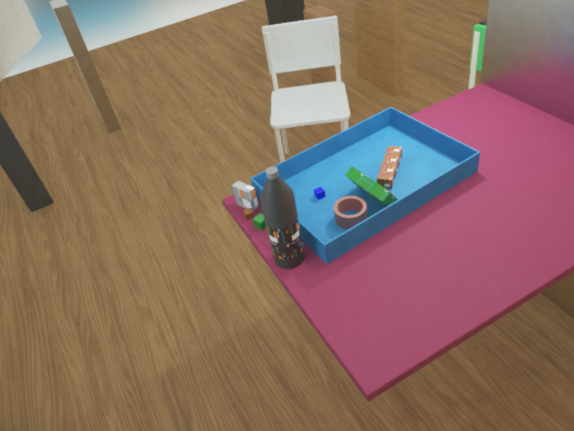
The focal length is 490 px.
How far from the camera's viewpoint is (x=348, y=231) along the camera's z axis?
134.1cm

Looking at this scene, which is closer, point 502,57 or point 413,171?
point 413,171

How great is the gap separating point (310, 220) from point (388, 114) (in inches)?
22.17

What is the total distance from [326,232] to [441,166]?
1.529 ft

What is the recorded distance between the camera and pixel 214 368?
2.141m

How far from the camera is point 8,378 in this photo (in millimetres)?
2260

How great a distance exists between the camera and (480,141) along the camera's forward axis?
1.675 metres

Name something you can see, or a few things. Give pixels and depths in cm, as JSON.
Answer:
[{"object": "box", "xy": [245, 195], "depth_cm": 153.9}]

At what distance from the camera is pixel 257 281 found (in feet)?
8.116

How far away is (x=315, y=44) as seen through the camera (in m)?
2.779

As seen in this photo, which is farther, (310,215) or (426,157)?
(426,157)

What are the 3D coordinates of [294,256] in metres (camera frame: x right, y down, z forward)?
(0.020, 0.112, 1.343)

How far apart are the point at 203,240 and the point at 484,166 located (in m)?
1.645

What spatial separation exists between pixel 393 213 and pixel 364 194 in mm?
160

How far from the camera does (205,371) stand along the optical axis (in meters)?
2.138

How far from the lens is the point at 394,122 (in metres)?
1.801

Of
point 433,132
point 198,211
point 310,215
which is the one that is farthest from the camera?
point 198,211

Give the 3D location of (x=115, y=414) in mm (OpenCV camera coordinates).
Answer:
(-704, 819, 2049)
